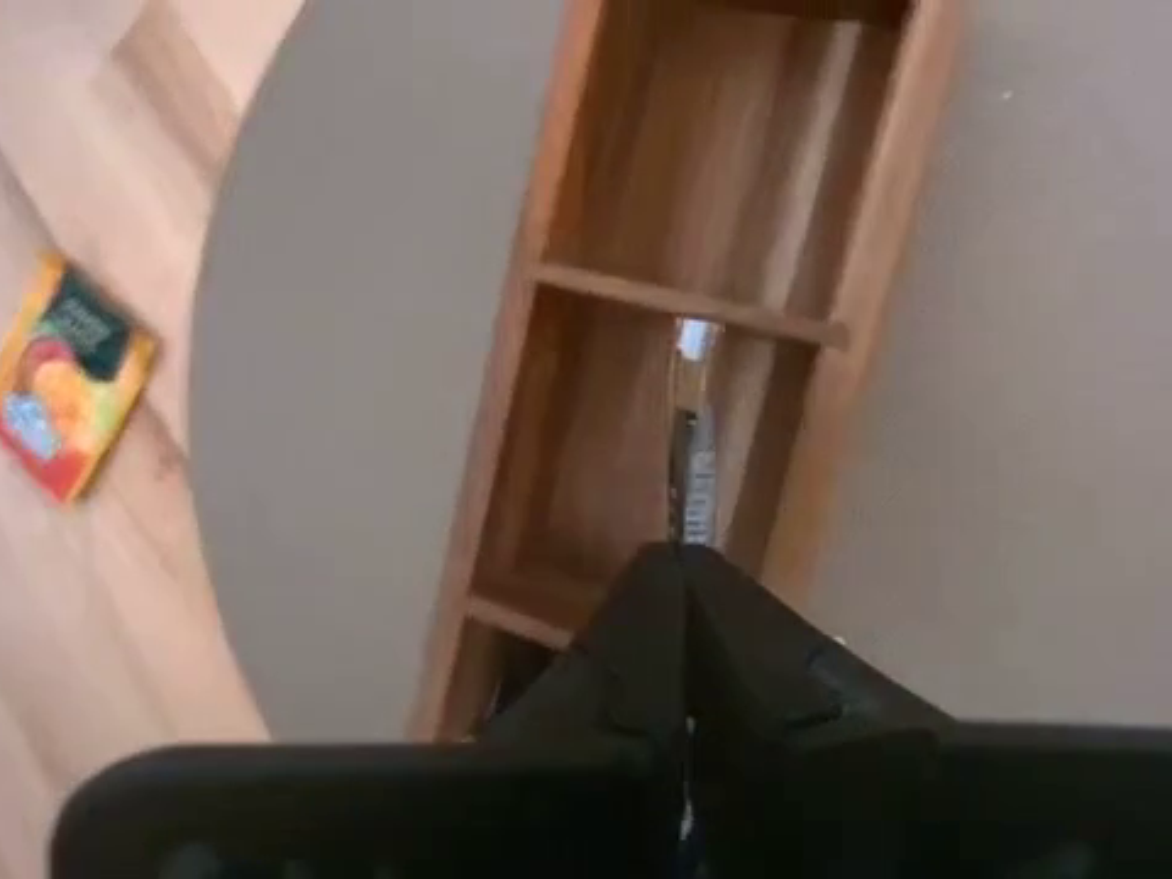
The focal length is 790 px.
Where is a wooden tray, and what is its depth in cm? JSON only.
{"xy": [741, 120], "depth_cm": 19.5}
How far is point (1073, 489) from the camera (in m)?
0.182
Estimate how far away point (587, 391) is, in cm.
20.4
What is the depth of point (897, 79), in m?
0.146
